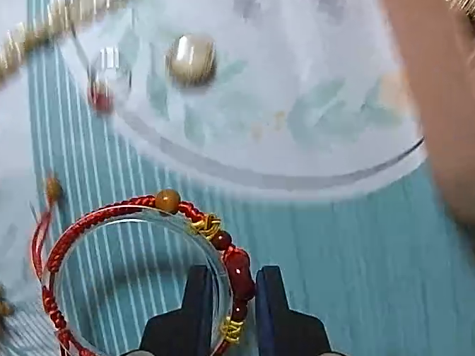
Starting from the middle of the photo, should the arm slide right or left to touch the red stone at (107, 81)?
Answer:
left
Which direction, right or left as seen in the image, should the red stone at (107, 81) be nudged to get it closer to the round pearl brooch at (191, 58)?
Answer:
right
